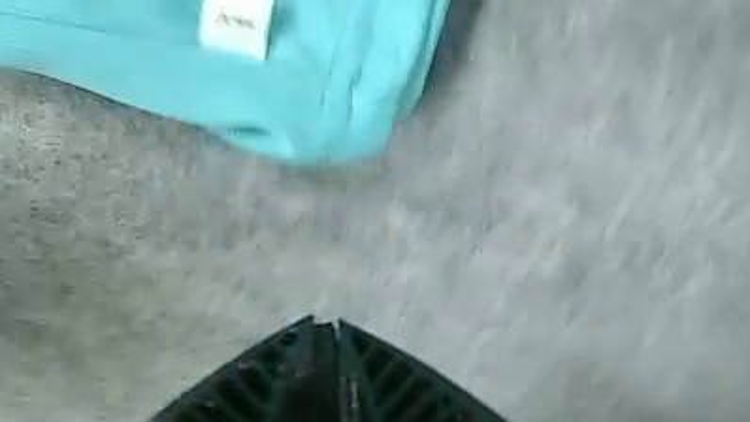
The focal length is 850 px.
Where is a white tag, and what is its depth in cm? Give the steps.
Pixel: (238, 6)
Edges: (203, 11), (270, 21)
Span in the image = √((270 - 203)² + (21 - 11)²) = 68 px
True span ≈ 1.7 cm
Depth = focal length × true span / span in the image = 850 × 1.7 / 68 = 21.2 cm
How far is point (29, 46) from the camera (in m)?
0.217
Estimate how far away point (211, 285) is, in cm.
24.1
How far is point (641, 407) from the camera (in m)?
0.252
